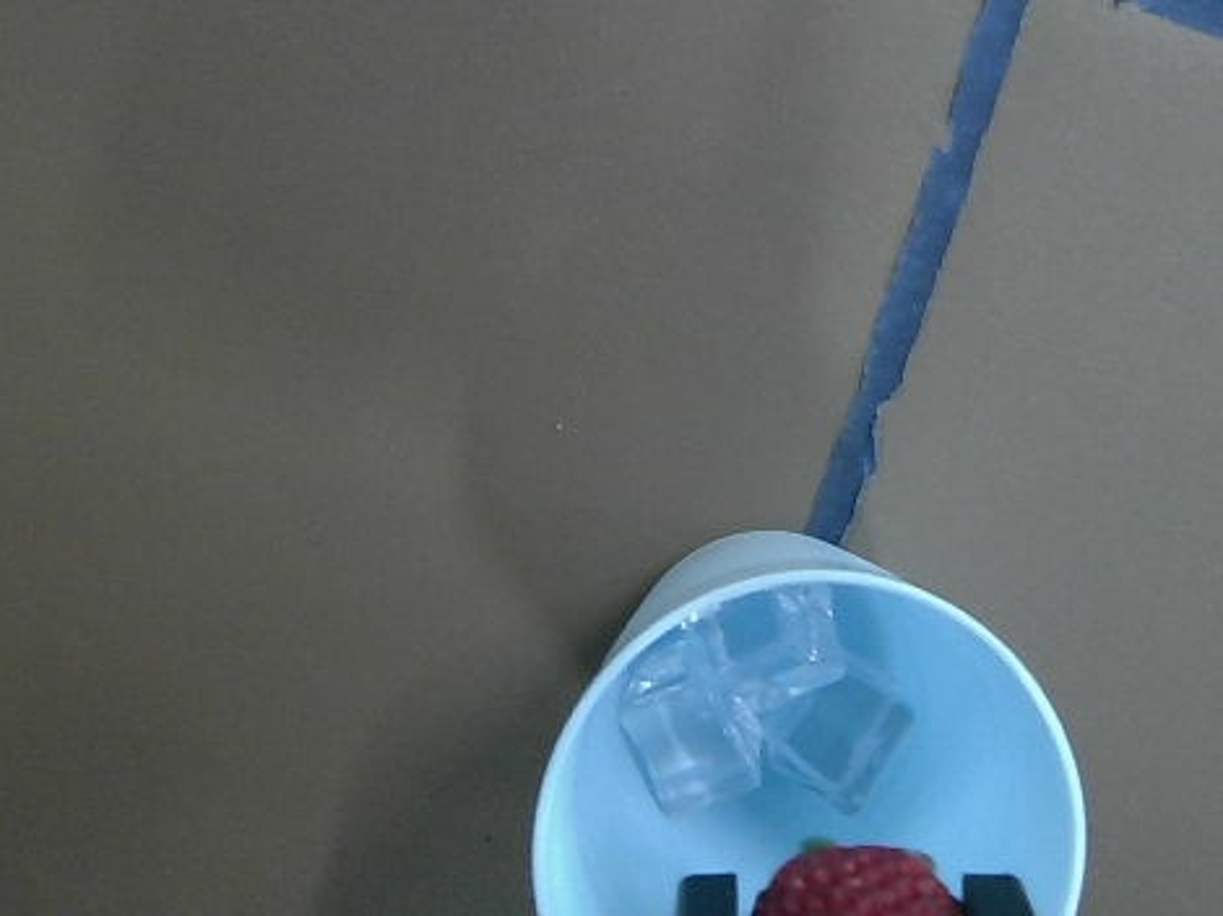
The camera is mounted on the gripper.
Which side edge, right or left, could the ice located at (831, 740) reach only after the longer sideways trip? Left.
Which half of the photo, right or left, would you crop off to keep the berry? Left.
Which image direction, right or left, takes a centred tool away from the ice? Left.
